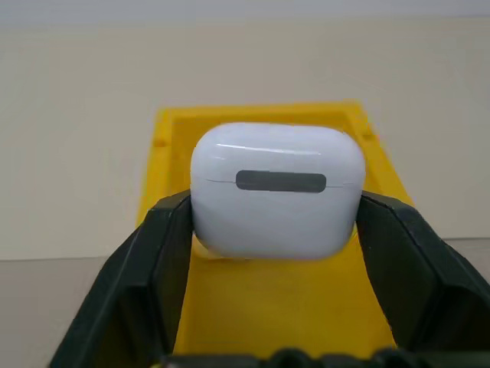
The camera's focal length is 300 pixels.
Operator: Estimate how far from the lens the white case is. Report lengths in centimeters.
Robot: The distance from the camera to the white case comes out to 8.5cm.
Operator: Planning a pinch grasp on the white case: how wide is it (centimeters)?
Robot: Edge to edge, the white case spans 4.9cm.
